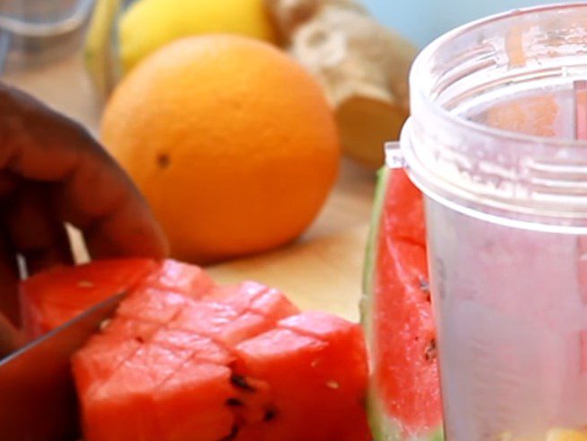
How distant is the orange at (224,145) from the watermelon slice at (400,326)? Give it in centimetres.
15 cm
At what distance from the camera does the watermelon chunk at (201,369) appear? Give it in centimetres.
60 cm
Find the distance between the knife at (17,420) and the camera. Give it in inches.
24 in
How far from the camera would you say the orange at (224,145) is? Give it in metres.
0.72 m
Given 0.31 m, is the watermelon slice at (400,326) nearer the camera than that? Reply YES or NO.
NO
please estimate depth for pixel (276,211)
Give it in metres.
0.73 m
